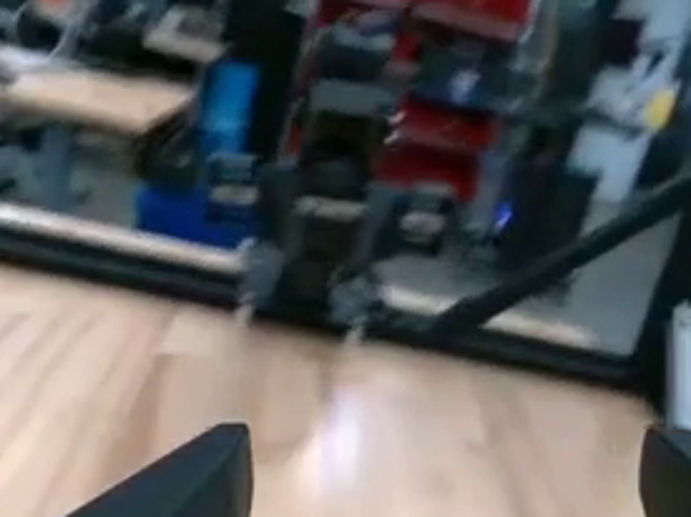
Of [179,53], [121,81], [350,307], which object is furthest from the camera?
[179,53]

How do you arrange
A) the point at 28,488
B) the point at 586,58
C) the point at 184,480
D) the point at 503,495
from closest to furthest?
1. the point at 184,480
2. the point at 28,488
3. the point at 503,495
4. the point at 586,58

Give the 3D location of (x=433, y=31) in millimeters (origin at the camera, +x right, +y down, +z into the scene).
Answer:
(548, -1389, 5111)

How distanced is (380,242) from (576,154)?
4.19 m

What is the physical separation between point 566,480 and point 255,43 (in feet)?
15.05

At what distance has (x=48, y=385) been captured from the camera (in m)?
0.58

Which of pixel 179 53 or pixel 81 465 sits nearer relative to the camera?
pixel 81 465

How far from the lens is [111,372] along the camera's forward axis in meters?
0.62

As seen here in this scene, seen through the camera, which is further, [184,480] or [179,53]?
[179,53]

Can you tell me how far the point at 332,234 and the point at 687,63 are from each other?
4.54 meters

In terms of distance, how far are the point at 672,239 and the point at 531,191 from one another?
363.9cm

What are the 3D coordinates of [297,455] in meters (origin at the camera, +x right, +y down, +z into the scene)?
(-0.033, 0.139, 0.566)

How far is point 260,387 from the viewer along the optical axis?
653 millimetres

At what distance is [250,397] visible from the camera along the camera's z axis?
63.3cm

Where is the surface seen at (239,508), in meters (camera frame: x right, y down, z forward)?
(-0.013, 0.031, 0.100)

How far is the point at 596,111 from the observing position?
4.59 m

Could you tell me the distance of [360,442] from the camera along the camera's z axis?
0.60 meters

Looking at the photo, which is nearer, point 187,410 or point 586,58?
point 187,410

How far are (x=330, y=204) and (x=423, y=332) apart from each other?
253mm

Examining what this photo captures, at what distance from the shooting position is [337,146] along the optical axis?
2.018 feet

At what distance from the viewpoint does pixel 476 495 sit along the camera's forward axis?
1.871 ft

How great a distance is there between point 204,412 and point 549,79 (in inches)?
188.26

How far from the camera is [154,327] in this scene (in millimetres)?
719
